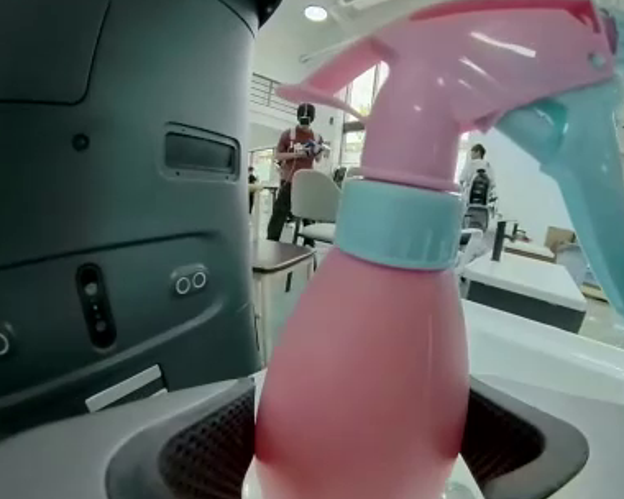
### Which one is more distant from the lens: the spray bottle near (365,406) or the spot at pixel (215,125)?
The spot at pixel (215,125)

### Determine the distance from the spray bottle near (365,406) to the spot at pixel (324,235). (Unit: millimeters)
1467 millimetres

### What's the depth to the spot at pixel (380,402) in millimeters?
67 millimetres

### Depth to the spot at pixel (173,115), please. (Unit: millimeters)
256 millimetres

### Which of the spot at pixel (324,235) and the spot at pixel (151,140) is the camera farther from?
The spot at pixel (324,235)

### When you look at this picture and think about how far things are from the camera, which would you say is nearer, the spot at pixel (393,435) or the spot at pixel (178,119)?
The spot at pixel (393,435)

